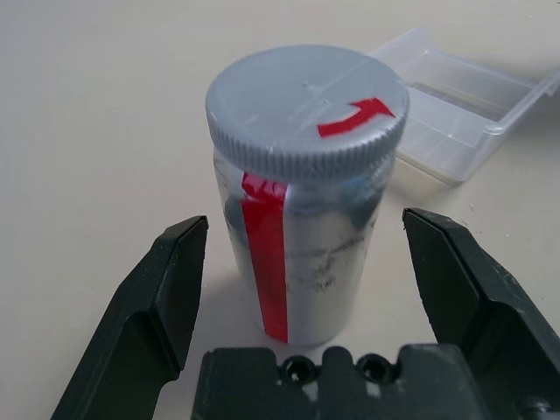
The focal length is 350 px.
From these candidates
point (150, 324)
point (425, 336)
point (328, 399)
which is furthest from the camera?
point (425, 336)

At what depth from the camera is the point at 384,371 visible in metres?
0.063

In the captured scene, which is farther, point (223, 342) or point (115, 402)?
point (223, 342)

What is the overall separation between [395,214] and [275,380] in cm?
16.8

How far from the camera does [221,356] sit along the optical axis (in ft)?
0.212

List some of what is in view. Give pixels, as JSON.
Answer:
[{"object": "cap", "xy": [307, 105]}]

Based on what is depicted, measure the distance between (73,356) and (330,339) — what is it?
12.5 cm

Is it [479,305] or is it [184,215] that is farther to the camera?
[184,215]

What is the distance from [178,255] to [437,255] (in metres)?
0.074

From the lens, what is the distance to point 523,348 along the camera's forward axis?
71 mm

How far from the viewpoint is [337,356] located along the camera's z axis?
0.064m

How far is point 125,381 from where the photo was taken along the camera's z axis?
73 mm

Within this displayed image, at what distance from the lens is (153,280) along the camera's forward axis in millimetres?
86

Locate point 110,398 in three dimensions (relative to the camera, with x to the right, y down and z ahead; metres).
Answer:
(-0.034, 0.037, 0.068)

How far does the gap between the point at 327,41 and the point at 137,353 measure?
35.6cm

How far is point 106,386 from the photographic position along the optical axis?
67mm

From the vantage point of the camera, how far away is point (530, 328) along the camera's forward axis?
0.229ft

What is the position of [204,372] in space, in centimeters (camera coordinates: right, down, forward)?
(-1.4, 2.9, 6.2)
